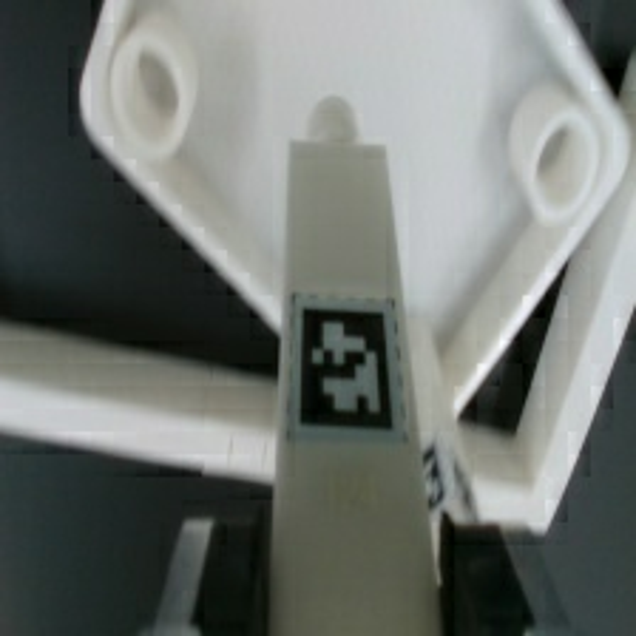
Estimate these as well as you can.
Question: Of the spot at pixel (353, 523) and the spot at pixel (160, 424), which lies nearer to the camera?
Answer: spot at pixel (353, 523)

Question: Of the spot at pixel (52, 586) and the spot at pixel (555, 126), which lies nearer to the camera?
Answer: spot at pixel (555, 126)

Question: what depth is the spot at pixel (154, 220) at
Report lengths in centimetres. Round it. Number only.
Answer: 24

Question: How far back from the lens is the spot at pixel (413, 185)? Report lengths in centimetres. Round it. Number only.
Answer: 24

Question: What's the distance to the spot at pixel (282, 146) from the camera position? Report lengths in centimetres. Round it. Number only.
Answer: 23

Question: How far are the spot at pixel (555, 126) and the spot at pixel (353, 523) from each other? Report lengths in centimetres. Round it. Number only.
Answer: 19

